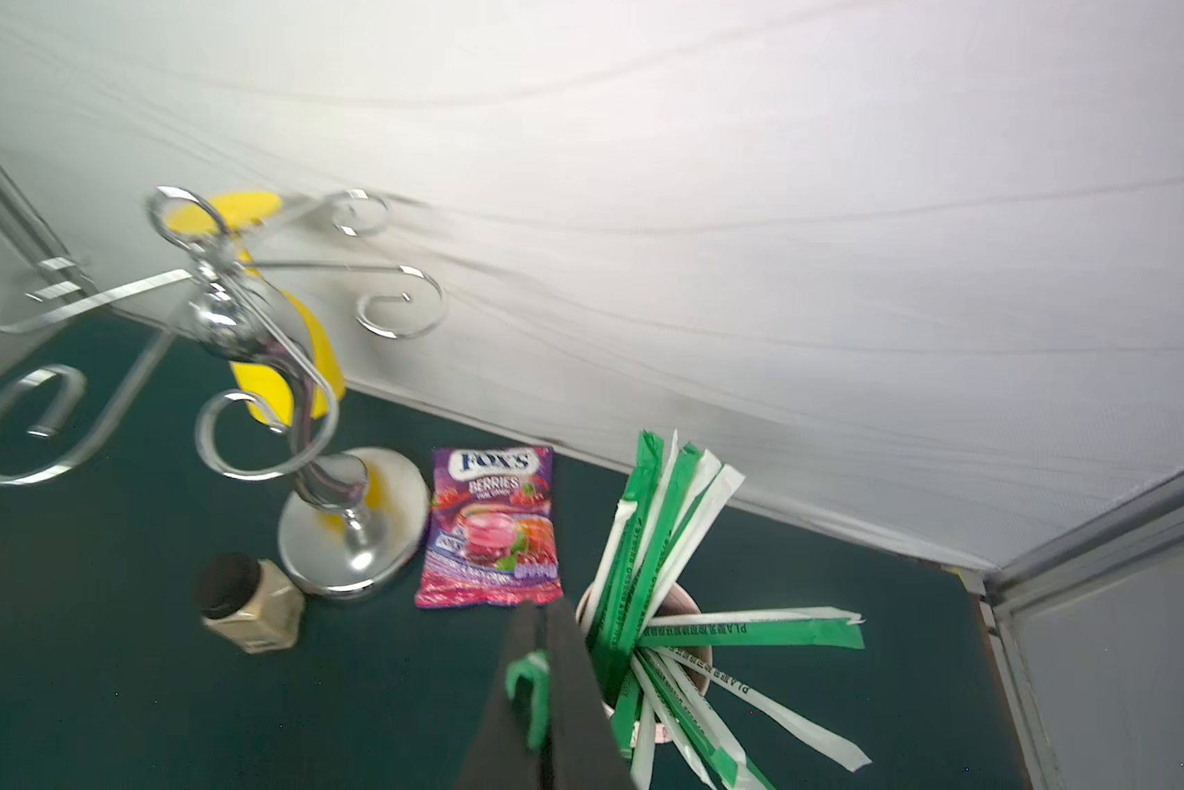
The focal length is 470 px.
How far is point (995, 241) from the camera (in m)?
0.282
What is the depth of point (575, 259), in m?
0.380
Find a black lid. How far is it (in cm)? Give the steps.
Position in the image: (228, 580)
Endpoints: (205, 569), (247, 601)
Span in pixels = √((247 − 205)² + (601 − 569)²) = 53 px
Actual span ≈ 3.9 cm
Distance from the camera = focal length × actual span / span in pixels = 470 × 3.9 / 53 = 34.6 cm
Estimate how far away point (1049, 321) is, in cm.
30.2
